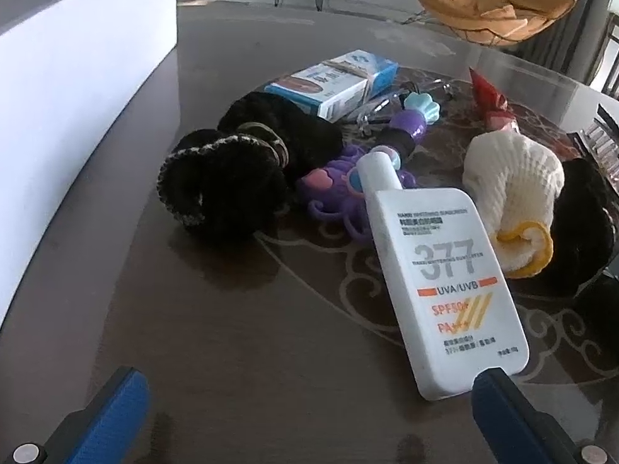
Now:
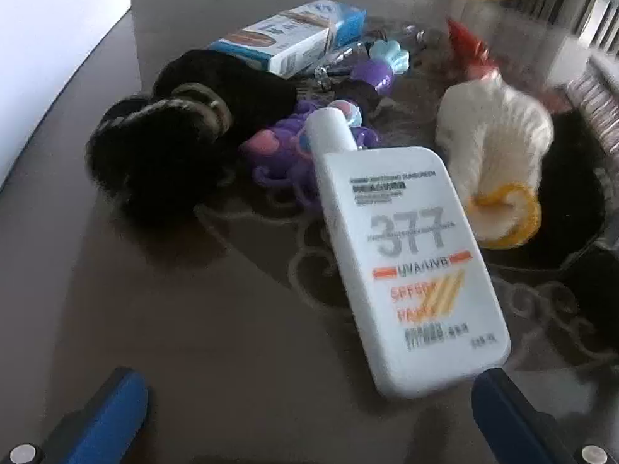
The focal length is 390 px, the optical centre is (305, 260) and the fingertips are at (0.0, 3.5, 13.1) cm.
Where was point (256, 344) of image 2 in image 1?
[312, 352]
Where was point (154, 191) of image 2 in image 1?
[220, 217]
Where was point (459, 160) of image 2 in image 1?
[484, 201]
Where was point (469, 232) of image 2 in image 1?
[495, 261]
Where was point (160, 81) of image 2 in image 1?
[226, 117]
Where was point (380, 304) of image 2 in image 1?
[424, 317]
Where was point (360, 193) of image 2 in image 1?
[405, 225]
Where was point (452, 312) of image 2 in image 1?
[482, 327]
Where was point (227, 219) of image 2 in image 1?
[282, 245]
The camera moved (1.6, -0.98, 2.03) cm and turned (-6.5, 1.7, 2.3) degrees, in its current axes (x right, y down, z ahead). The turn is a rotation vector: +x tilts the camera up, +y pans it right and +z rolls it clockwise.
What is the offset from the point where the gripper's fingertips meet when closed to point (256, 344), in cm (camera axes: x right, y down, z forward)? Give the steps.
Same point in image 1: (312, 352)
Lens distortion: small
Without the rotation = (312, 352) rotated by (6.5, -1.7, -2.3) degrees = (303, 306)
Shift in x = 303 - 256 = 47 px
Pixels from centre = 303 - 305 = -2 px
Depth = (focal length × move right - pixels from centre × move ahead) / shift = (390 × 1.6 - (-2) × 2.03) / 47 = (624 - (-4.06)) / 47 = 628.06 / 47 = 13.4 cm
Right of the camera = (x - centre x) × depth / focal length = (256 - 305) × 13.4 / 390 = -1.7 cm
Down from the camera = (y - centre y) × depth / focal length = (344 - 260) × 13.4 / 390 = 2.9 cm
From the fingertips = (right, down, depth) - fingertips = (-1.7, 2.9, 13.4) - (0.0, 3.5, 13.1) = (-1.7, -0.6, 0.3) cm
If I closed now, would that point be between the fingertips? yes
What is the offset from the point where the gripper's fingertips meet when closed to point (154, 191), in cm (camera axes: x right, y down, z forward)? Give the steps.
Same point in image 1: (220, 217)
Lens distortion: too large to triangulate
Estimated depth ≈ 13.5 cm
Right of the camera ≈ -5.6 cm
Down from the camera ≈ -2.5 cm
From the fingertips = (right, down, depth) - fingertips = (-5.6, -2.5, 13.5) - (0.0, 3.5, 13.1) = (-5.6, -6.0, 0.4) cm
If I closed now, would that point be between the fingertips? no
